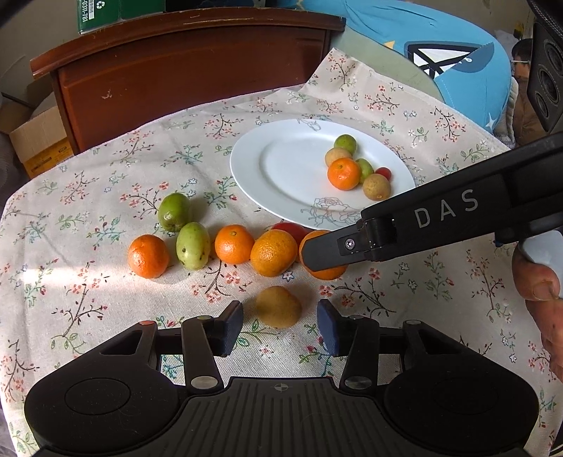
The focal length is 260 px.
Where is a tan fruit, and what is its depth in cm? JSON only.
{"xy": [277, 306], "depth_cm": 15.6}
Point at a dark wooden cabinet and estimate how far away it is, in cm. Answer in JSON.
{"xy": [190, 71], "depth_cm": 30.1}
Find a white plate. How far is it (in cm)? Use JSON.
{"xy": [281, 165], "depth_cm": 27.5}
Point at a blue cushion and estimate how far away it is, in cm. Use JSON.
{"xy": [440, 53], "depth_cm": 24.1}
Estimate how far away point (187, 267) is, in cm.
18.0
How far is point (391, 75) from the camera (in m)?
0.328
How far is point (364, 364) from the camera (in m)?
0.069
